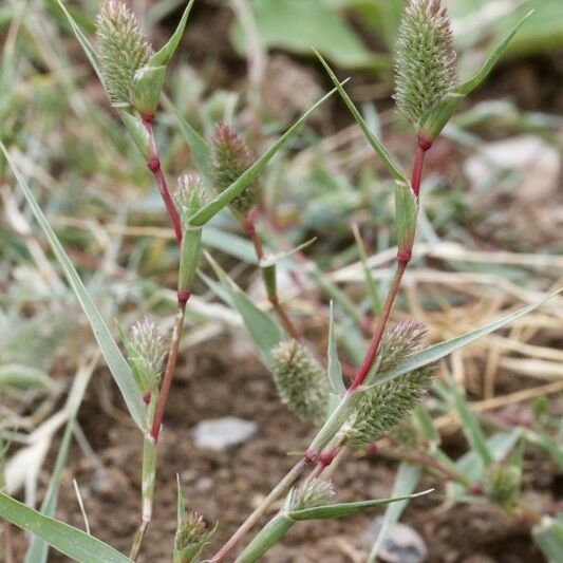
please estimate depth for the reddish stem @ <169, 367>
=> ~311mm
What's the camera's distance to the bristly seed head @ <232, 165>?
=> ~331mm
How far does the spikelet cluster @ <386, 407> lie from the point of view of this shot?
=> ~304mm
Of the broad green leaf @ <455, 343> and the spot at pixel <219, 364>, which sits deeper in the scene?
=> The spot at pixel <219, 364>
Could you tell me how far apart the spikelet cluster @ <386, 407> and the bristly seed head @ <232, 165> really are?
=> ~64mm
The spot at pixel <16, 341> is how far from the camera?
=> ~445mm
